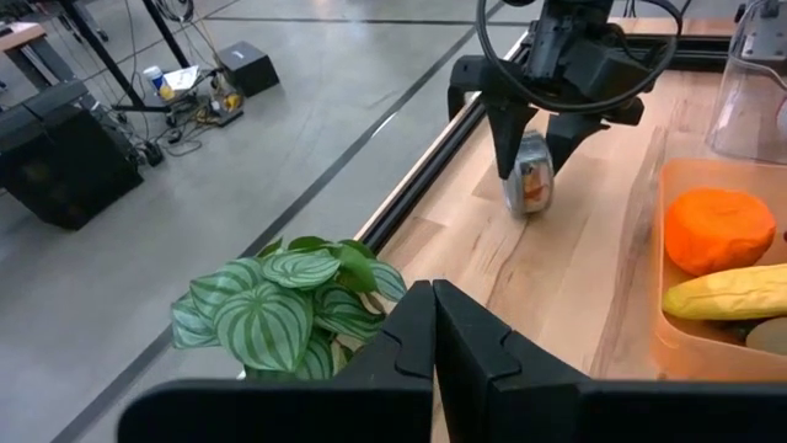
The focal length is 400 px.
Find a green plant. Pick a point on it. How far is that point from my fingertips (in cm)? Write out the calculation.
Where the fingertips would meet: pixel (433, 295), depth ≈ 11.0 cm
Green plant: pixel (285, 307), depth ≈ 24.3 cm
Forward = object depth - fingertip depth = 24.3 - 11.0 = 13.3 cm
Right of the fingertips ≈ -7.8 cm
Down from the fingertips ≈ 3.1 cm
Distance = √(forward² + right² + down²) = √(13.3² + (-7.8)² + 3.1²) = 15.7 cm
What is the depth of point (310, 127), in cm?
240.4
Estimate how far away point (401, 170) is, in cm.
190.8
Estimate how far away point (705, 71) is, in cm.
54.7
